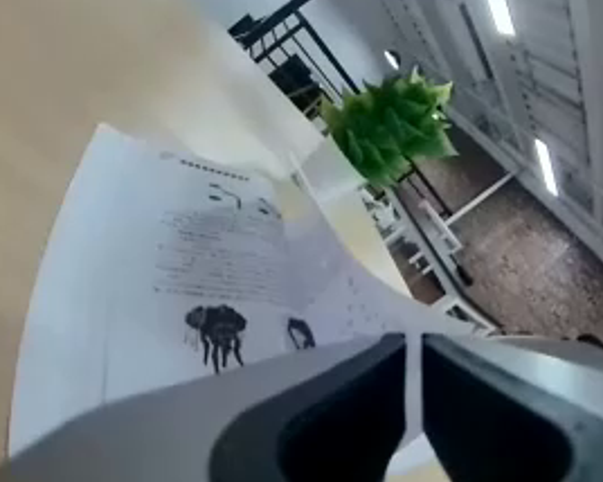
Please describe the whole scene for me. White pages with printed text and dark drawings lie open on a light wood surface, with dark gripper fingers at the bottom edge. Beyond them are a bright green leafy plant, some black railing and white furniture. The room has a mottled brownish floor and bright strip lights on the ceiling.
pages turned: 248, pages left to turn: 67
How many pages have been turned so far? 248 pages
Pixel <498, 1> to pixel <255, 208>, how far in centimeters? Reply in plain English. Pixel <255, 208> lies at a distance from pixel <498, 1> of about 293.4 centimeters.
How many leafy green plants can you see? One
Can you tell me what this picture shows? A tilted, close-up view of printed white pages with dark illustrations on a pale wooden surface, with a green plant and an indoor room behind.
